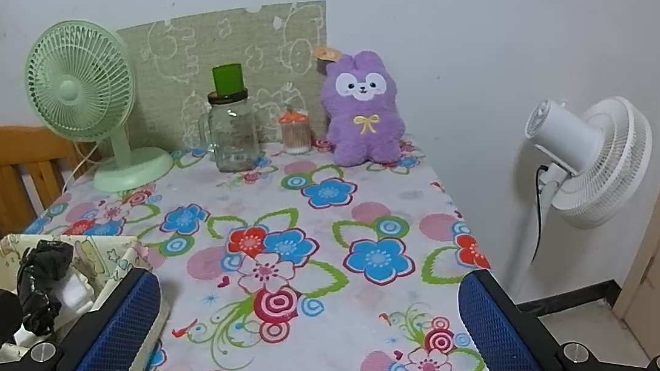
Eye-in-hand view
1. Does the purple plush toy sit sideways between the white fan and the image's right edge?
no
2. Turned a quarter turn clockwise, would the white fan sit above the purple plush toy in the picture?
no
